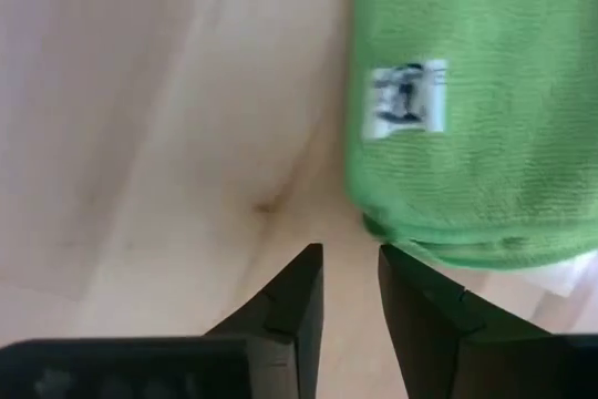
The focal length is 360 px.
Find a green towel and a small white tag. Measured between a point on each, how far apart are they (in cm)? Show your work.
Green towel: at (545, 176), depth ≈ 11.5 cm
Small white tag: at (405, 106), depth ≈ 10.5 cm
Offset in the image plane ≈ 5.1 cm
Depth offset = 11.5 - 10.5 = 1.0 cm
Straight-line distance = sqrt(offset in the image plane^2 + depth offset^2) = sqrt(5.1^2 + 1.0^2) = 5.2 cm
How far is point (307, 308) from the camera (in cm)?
6.8
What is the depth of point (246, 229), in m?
0.116
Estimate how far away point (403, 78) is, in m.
0.103
